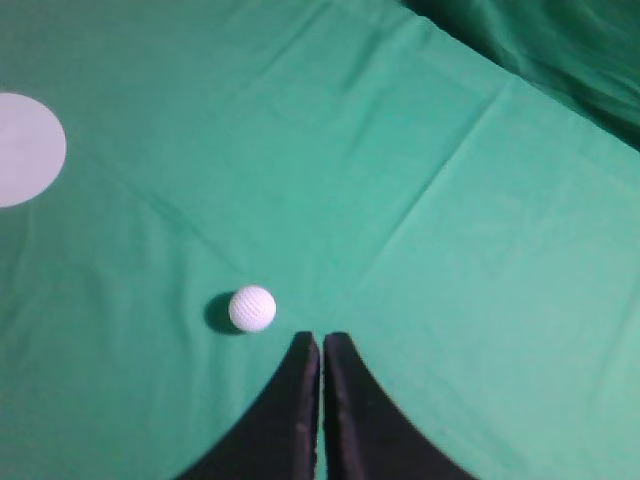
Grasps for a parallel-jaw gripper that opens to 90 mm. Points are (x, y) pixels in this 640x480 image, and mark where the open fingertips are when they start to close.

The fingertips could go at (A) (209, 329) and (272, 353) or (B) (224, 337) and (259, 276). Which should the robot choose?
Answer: B

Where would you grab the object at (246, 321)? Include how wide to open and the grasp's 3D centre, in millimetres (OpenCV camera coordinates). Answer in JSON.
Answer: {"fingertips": [[223, 330], [283, 295]], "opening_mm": 62, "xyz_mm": [-62, 82, 448]}

